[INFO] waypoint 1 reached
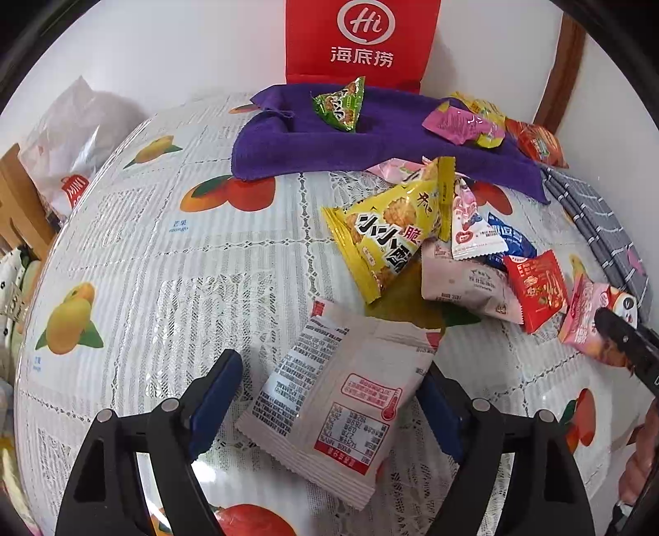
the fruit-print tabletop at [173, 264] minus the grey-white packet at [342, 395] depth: 2.2 inches
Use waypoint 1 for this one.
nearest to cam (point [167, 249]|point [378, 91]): point [167, 249]
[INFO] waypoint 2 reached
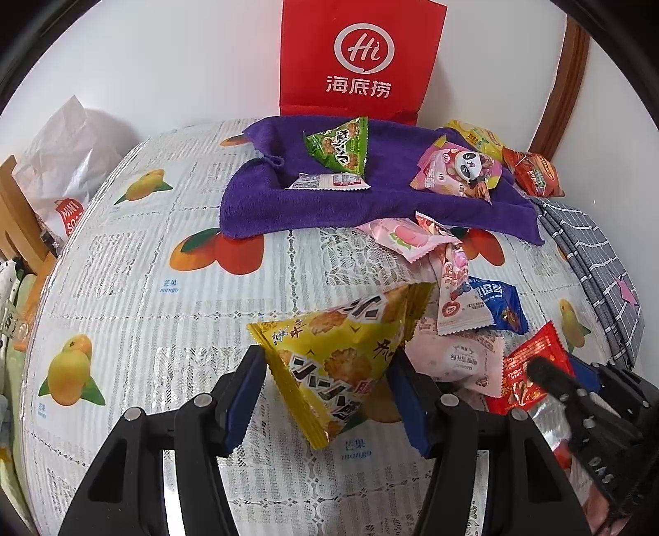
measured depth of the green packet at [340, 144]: 9.5 inches
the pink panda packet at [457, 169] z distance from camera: 9.3 inches
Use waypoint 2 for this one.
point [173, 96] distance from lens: 12.4 inches
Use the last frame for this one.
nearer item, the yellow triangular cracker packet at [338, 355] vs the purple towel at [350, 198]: the yellow triangular cracker packet
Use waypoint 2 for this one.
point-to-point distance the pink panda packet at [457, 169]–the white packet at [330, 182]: 6.1 inches
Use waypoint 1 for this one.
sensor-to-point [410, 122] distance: 11.7 inches
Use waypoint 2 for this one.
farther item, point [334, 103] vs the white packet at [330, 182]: point [334, 103]
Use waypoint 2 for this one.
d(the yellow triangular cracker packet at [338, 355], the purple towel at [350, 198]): 5.6 inches
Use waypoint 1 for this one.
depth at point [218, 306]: 5.3 inches
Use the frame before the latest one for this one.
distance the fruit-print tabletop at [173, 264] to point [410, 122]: 13.9 inches
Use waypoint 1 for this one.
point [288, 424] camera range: 3.7 inches
